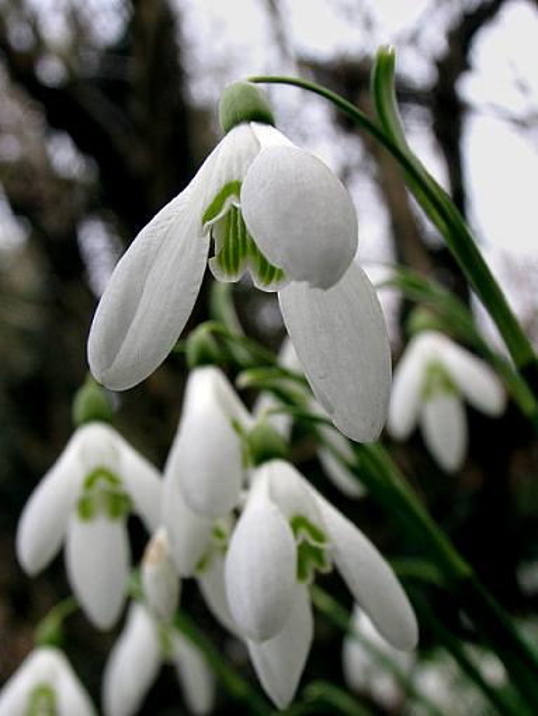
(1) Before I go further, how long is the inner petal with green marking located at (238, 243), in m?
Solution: Approximately 0.011 meters
